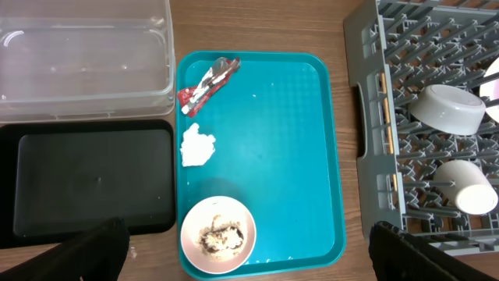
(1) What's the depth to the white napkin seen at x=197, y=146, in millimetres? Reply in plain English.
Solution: The depth of the white napkin seen at x=197, y=146 is 441 mm.
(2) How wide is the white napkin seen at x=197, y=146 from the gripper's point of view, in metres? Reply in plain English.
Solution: In reality, the white napkin seen at x=197, y=146 is 0.056 m wide.
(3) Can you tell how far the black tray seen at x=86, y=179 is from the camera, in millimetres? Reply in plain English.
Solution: The black tray seen at x=86, y=179 sits 428 mm from the camera.
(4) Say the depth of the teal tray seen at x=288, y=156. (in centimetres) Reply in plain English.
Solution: The teal tray seen at x=288, y=156 has a depth from the camera of 49.3 cm.
